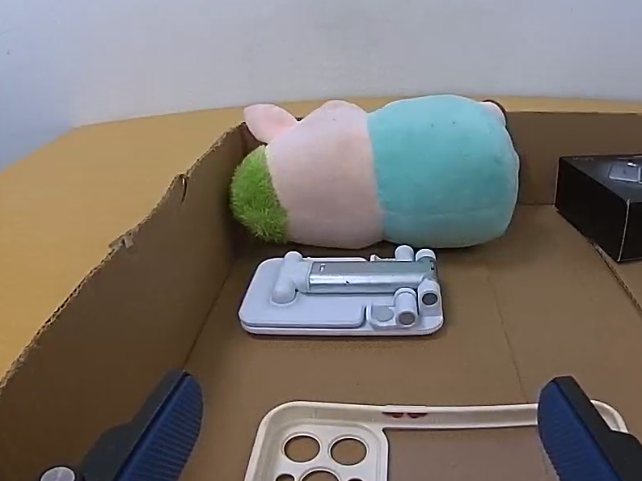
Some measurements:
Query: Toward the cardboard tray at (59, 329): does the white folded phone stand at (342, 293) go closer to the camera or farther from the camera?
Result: closer
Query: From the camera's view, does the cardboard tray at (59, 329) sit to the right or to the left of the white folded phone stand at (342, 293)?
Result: left
